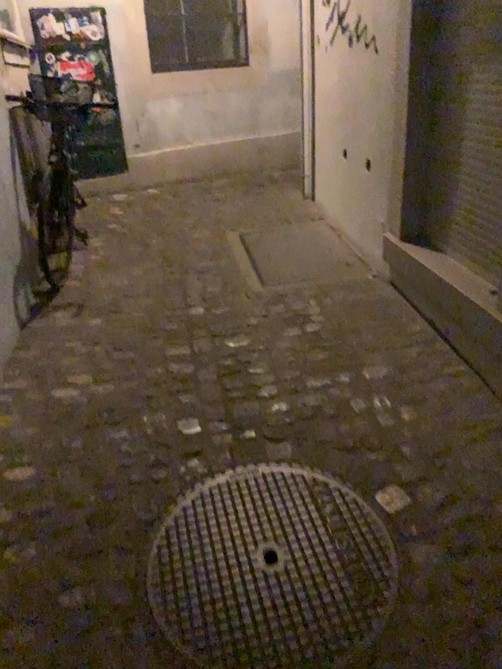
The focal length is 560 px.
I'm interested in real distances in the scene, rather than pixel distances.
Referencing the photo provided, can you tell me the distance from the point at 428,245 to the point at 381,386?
0.86 metres

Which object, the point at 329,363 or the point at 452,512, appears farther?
the point at 329,363

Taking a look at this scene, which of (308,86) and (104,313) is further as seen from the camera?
(308,86)

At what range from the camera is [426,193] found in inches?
104

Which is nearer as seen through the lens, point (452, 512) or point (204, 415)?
point (452, 512)

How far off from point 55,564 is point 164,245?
2.49 meters

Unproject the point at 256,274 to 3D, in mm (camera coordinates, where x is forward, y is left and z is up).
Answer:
(3211, -36, 303)

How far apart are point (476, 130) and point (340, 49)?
5.08 feet

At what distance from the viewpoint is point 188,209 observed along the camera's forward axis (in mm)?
4430

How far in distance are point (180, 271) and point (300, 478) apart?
1.82 m

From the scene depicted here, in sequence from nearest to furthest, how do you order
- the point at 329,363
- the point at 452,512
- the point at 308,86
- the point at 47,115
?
1. the point at 452,512
2. the point at 329,363
3. the point at 47,115
4. the point at 308,86

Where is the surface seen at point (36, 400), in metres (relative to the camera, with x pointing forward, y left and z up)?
(2.19, 0.83, -0.28)

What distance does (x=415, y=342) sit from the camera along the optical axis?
7.96 ft

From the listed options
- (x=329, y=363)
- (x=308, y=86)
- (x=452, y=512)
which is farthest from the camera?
(x=308, y=86)

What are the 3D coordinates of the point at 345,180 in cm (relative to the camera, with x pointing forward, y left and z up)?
(352, -60, 92)

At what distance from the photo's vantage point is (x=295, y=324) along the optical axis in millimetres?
2666

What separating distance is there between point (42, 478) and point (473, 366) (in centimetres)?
162

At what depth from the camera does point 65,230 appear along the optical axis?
315cm

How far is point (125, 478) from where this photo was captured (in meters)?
1.82

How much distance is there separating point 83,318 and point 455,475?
6.15ft

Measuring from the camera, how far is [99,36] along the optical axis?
4.49 metres

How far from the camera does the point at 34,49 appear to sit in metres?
4.12

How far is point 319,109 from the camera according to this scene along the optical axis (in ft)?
12.9
